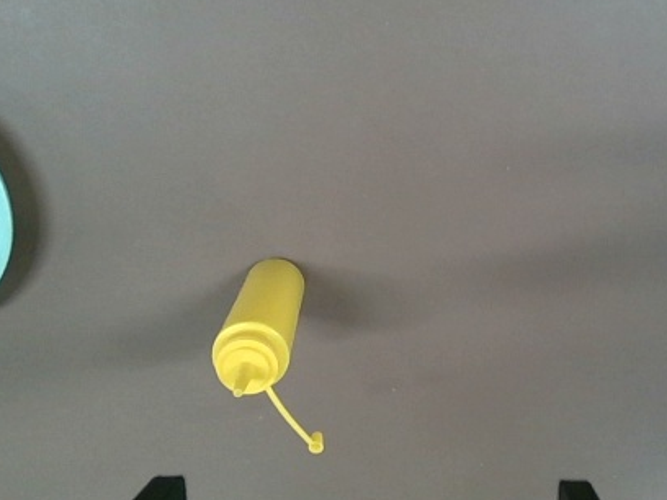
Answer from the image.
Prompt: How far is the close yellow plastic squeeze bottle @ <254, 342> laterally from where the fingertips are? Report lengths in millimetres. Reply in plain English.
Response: The lateral offset of the close yellow plastic squeeze bottle @ <254, 342> from the gripper fingertips is 84mm left.

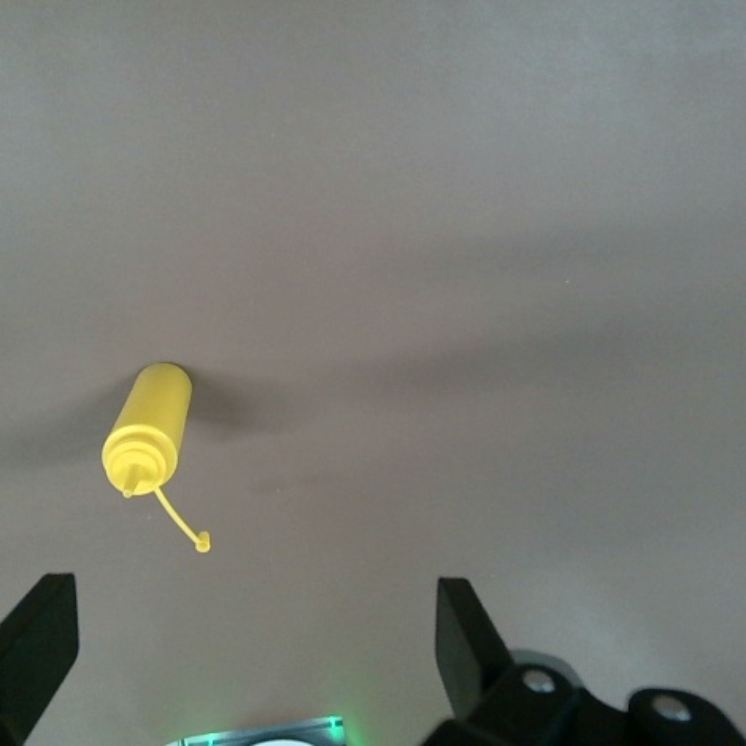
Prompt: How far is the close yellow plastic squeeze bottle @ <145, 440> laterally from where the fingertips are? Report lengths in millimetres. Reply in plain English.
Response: The lateral offset of the close yellow plastic squeeze bottle @ <145, 440> from the gripper fingertips is 83mm left.

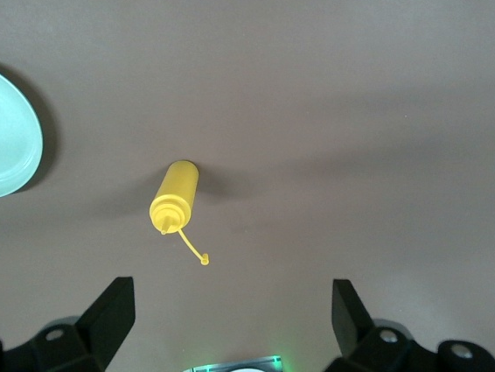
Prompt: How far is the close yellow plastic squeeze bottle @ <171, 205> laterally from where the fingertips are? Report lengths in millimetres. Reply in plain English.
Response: The lateral offset of the close yellow plastic squeeze bottle @ <171, 205> from the gripper fingertips is 82mm left.

